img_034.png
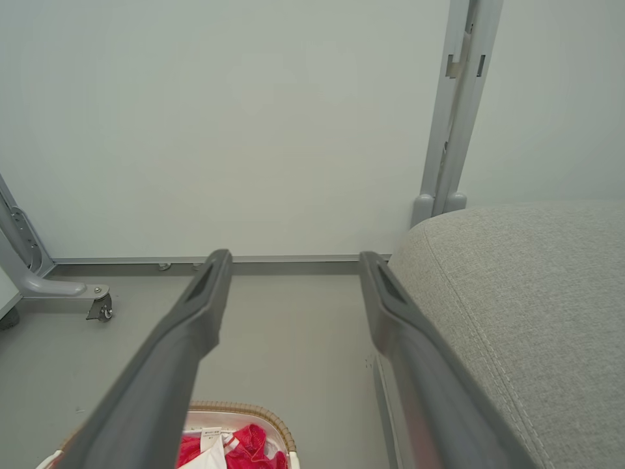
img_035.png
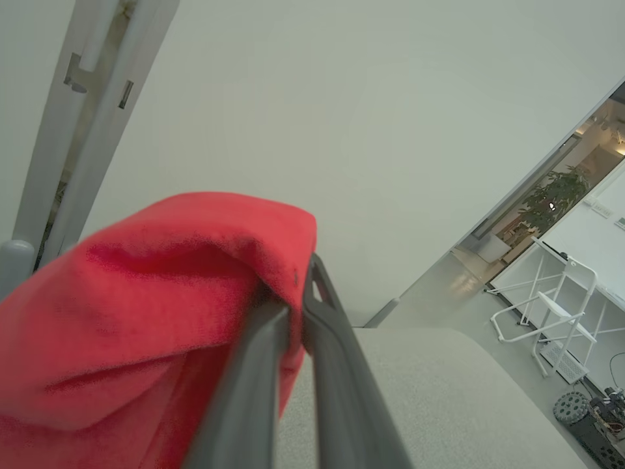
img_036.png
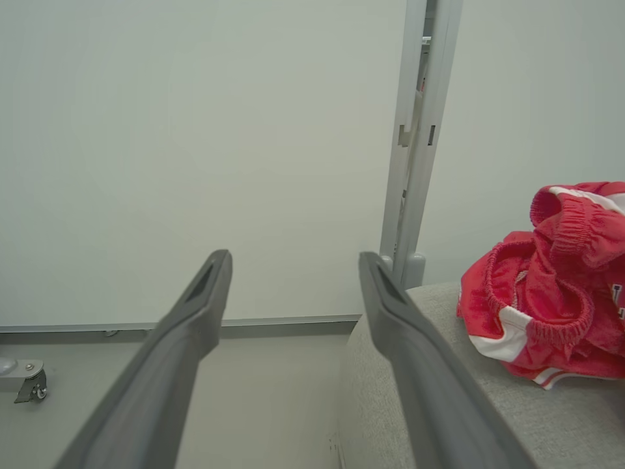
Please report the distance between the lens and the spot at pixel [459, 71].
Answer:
around 51.6 centimeters
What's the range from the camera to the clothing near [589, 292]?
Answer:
around 24.8 centimeters
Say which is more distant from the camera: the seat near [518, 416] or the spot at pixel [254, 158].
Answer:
the spot at pixel [254, 158]
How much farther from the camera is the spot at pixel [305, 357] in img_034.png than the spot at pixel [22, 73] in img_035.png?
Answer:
32.7 centimeters
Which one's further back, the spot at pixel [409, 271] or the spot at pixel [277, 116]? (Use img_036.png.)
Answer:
the spot at pixel [409, 271]
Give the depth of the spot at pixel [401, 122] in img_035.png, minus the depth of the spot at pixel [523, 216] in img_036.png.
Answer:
-9.3 centimeters
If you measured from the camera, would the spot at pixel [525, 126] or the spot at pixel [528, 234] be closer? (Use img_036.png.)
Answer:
the spot at pixel [528, 234]
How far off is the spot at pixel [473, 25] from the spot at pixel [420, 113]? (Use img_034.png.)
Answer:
around 15.0 centimeters
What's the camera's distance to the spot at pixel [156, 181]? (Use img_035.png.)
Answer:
around 42.5 centimeters
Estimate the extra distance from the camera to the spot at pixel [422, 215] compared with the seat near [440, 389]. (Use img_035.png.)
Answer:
around 28.9 centimeters
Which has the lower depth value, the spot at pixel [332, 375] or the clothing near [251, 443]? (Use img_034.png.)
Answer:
the clothing near [251, 443]
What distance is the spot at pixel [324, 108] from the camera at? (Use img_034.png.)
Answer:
around 58.2 centimeters
